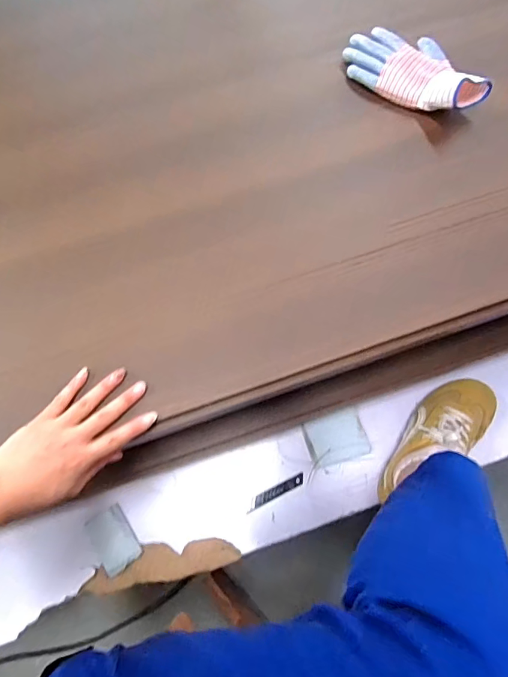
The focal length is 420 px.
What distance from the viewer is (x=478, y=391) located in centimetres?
62.3

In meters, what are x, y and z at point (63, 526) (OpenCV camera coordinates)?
(-0.286, 0.282, 0.628)

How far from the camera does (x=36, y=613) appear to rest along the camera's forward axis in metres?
0.602

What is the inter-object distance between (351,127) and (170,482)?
1.909ft

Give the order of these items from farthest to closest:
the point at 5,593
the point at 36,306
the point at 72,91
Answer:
the point at 5,593, the point at 72,91, the point at 36,306

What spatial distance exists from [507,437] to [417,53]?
1.906 feet

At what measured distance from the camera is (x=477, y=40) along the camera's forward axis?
616 millimetres

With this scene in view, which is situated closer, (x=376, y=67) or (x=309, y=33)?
(x=376, y=67)

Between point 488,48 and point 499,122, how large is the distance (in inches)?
6.04

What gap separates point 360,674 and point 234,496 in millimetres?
406

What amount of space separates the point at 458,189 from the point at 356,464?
0.411m

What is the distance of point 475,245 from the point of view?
49.9cm

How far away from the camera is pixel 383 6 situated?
659mm

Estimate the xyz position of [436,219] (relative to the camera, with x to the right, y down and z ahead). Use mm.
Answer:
(226, -147, 516)

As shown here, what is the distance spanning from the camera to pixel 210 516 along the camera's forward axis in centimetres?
63.5

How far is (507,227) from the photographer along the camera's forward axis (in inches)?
19.64

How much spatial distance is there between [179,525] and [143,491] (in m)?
0.076

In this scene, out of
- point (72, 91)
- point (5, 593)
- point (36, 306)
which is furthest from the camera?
point (5, 593)

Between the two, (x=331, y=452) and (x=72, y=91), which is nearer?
(x=72, y=91)

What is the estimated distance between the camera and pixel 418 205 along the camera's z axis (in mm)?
530

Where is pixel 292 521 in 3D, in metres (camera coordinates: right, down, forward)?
(0.058, 0.276, 0.627)

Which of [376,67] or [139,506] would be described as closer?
[376,67]

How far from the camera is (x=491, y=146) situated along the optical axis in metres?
0.532
